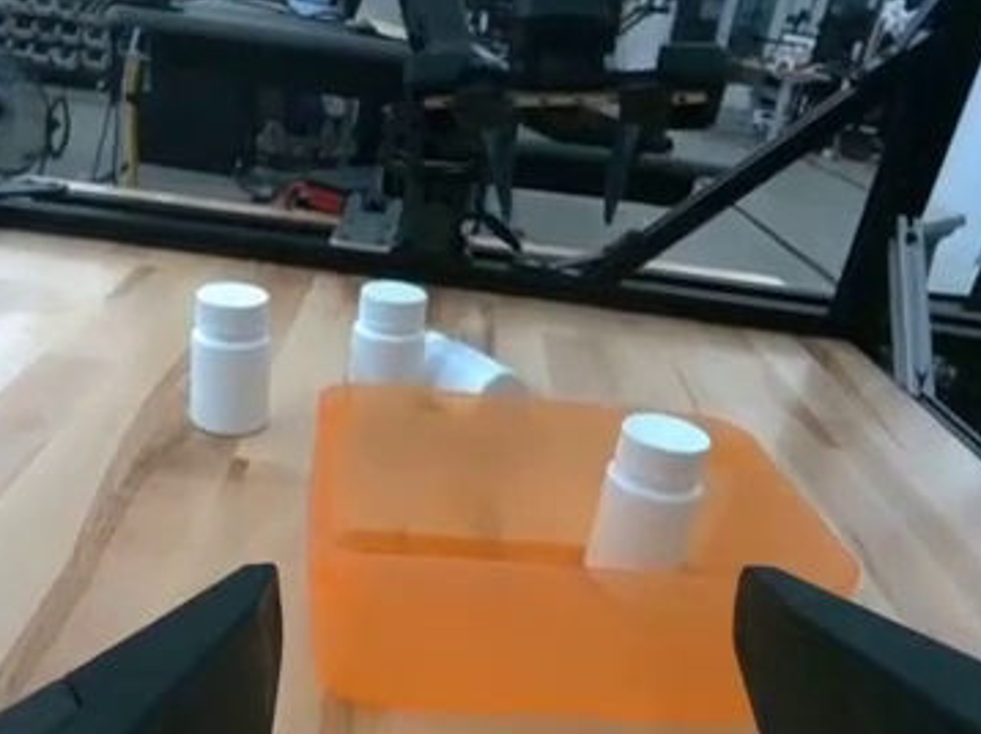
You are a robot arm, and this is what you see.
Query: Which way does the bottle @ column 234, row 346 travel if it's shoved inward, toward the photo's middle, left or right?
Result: right
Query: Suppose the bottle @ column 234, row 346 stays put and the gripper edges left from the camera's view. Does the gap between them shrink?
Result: yes
